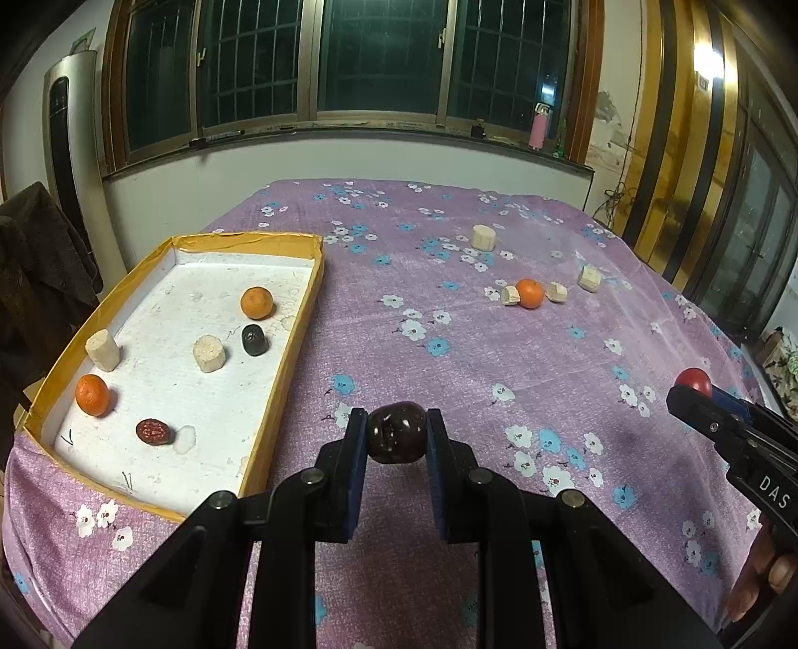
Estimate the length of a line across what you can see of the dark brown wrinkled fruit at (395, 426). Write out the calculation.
True size ≈ 2.2 cm
Opposite edges: (395, 403), (397, 463)
Size in pixels = √((397 − 395)² + (463 − 403)²) = 60 px
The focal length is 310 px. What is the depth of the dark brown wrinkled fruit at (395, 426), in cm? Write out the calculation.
Distance = focal length × true size ÷ size in pixels = 310 × 2.2 ÷ 60 = 11.4 cm
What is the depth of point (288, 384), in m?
0.203
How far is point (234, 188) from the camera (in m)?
1.212
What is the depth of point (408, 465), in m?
0.181
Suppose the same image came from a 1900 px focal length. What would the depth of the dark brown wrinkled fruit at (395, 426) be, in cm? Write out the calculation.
Distance = focal length × true size ÷ size in pixels = 1900 × 2.2 ÷ 60 = 69.7 cm
